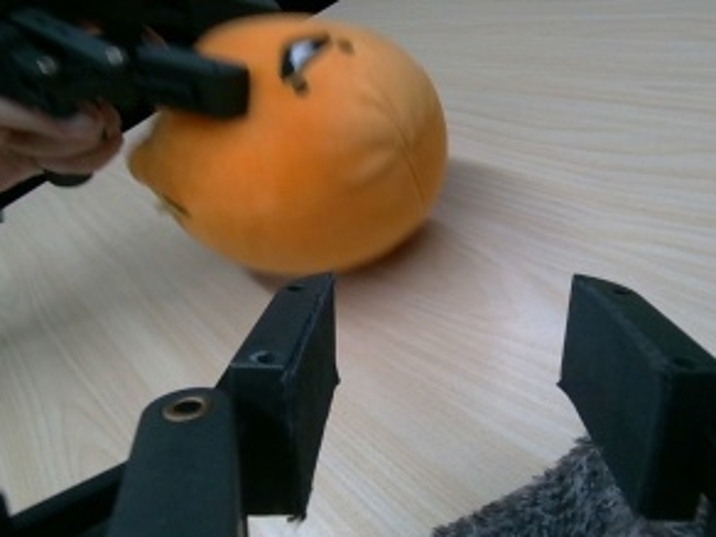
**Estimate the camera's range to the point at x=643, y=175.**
25.3 cm.

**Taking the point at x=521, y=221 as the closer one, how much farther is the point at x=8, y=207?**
29.8 cm.

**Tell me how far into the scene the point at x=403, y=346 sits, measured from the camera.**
23.1 cm.

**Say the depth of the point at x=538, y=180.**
28.0 cm.

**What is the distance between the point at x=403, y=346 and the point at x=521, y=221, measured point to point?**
9.0 cm.

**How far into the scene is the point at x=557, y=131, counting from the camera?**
30.7 cm.

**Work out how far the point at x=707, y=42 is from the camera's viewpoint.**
32.1 cm.

